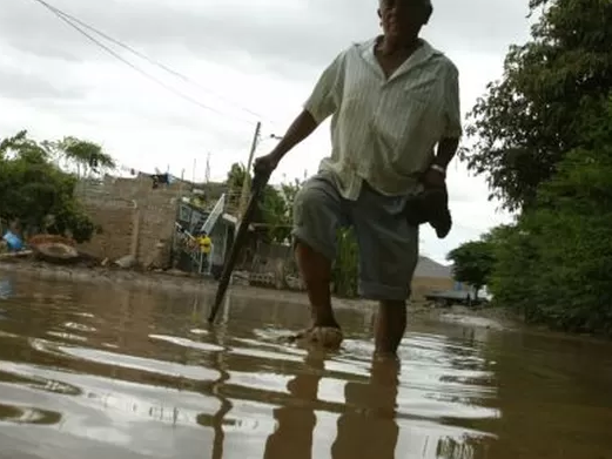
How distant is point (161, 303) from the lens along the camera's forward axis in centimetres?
654

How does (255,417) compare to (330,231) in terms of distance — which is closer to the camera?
(255,417)

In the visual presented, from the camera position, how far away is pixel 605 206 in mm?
7481

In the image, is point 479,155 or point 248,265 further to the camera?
point 248,265

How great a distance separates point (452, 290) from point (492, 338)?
109 feet

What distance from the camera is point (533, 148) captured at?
12.4 metres

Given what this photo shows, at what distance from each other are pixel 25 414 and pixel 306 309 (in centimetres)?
864

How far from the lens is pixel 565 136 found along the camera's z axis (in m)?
11.3

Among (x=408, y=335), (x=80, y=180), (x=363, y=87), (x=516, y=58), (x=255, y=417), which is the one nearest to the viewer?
(x=255, y=417)

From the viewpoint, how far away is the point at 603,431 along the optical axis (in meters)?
1.62

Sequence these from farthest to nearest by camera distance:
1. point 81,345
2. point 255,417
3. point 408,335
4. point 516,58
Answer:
point 516,58 → point 408,335 → point 81,345 → point 255,417

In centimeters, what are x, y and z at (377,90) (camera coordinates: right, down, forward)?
(29, -56, 304)

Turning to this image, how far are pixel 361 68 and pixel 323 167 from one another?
1.50 feet

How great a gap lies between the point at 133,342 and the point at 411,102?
4.67 feet

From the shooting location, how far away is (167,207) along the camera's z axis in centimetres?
2565

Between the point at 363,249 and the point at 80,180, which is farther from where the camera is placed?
the point at 80,180

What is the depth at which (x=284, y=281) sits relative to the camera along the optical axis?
916 inches

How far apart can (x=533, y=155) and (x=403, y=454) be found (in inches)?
465

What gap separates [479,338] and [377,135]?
3.81m

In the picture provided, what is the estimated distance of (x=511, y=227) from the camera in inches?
517

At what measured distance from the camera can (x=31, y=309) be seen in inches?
142

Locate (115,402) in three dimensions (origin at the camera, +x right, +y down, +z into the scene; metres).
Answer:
(-0.39, 0.35, 1.49)

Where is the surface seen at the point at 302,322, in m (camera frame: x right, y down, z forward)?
(-0.03, 0.77, 6.19)
